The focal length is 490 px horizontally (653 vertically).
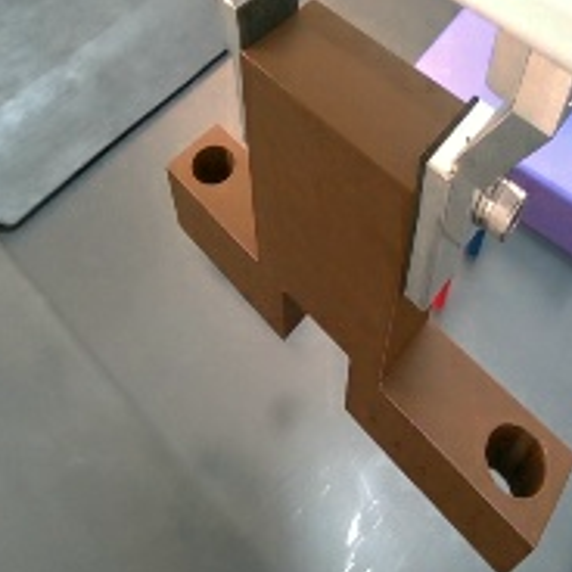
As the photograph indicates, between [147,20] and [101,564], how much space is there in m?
0.47

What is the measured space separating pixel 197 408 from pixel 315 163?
31.0 centimetres

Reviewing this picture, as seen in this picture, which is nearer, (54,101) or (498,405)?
(498,405)

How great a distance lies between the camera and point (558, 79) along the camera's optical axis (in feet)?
0.27

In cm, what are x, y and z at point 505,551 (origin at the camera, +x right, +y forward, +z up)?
(7.1, 15.2, -6.5)

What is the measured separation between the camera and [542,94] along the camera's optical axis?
0.09 meters

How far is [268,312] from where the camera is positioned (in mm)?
207

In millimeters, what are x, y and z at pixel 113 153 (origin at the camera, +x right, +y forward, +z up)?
(-194, 560, 112)

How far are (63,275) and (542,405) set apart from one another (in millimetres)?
451

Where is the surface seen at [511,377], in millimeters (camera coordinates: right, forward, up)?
(197, 410, -60)

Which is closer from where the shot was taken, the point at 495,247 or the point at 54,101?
the point at 495,247

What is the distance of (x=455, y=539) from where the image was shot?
35.4 centimetres

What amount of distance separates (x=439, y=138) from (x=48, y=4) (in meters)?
0.55

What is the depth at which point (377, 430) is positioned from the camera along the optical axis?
178mm

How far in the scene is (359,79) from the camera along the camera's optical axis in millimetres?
130

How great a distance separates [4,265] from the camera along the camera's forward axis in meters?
0.47

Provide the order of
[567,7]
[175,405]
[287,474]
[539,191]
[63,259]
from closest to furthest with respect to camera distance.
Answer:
[567,7] < [287,474] < [175,405] < [539,191] < [63,259]

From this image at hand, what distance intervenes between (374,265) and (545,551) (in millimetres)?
312

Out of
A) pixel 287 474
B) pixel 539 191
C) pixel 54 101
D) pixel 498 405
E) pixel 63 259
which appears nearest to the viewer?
pixel 498 405

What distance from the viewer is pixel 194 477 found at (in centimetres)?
38.7

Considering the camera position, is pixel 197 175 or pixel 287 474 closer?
pixel 197 175

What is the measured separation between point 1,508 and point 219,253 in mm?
183

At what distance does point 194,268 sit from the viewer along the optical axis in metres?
0.48
